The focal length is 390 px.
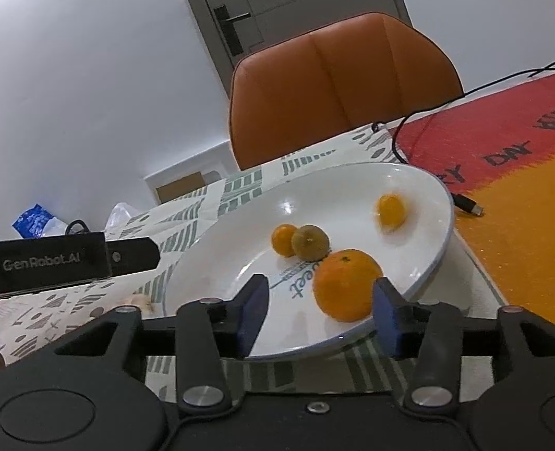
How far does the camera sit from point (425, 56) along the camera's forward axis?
0.693m

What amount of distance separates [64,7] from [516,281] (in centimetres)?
204.7

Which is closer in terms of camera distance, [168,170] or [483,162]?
[483,162]

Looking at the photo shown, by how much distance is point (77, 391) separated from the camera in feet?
0.188

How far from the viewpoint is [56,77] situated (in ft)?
5.334

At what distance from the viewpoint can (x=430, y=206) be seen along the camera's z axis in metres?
0.244

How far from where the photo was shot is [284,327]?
0.244m

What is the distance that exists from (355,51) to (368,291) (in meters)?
0.692

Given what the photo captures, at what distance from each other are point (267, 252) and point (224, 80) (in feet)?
4.954

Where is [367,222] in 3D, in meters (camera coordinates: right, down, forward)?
(0.070, -0.002, 0.299)

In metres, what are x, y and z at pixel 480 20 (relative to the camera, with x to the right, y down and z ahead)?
(0.612, -0.625, 0.952)

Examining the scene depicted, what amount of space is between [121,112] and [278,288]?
1724mm

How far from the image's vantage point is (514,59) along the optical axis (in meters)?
0.872

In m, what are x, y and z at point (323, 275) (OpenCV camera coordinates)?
(0.026, 0.029, 0.221)

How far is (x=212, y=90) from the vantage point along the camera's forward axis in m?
1.681

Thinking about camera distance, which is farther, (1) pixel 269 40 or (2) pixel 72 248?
(1) pixel 269 40

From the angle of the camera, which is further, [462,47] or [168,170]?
[168,170]

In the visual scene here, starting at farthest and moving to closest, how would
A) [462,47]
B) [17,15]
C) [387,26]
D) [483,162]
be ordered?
[17,15]
[462,47]
[387,26]
[483,162]

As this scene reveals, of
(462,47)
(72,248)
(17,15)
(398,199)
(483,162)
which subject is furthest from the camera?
(17,15)

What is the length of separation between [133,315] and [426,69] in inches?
30.47

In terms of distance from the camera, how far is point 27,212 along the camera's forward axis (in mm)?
1831

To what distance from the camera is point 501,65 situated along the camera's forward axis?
95.7cm

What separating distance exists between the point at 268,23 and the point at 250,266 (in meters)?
1.527
